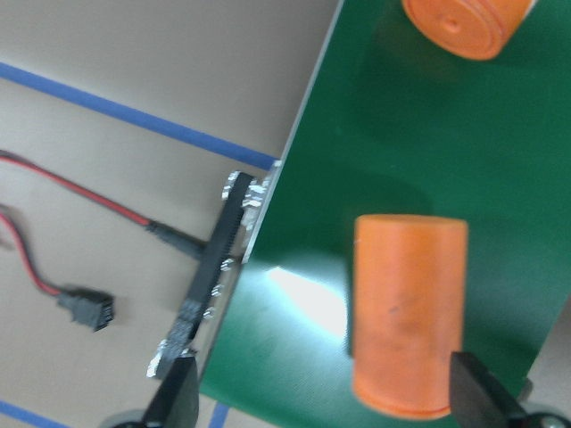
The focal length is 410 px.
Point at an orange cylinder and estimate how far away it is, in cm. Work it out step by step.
Location: (409, 256)
Opposite edges: (353, 314), (462, 319)
Apparent span = √((462 − 353)² + (319 − 314)²) = 109 px
Real span ≈ 4.8 cm
Distance = focal length × real span / apparent span = 410 × 4.8 / 109 = 18.1 cm
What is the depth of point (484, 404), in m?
0.118
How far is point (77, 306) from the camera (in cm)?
28.1
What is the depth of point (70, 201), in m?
0.288
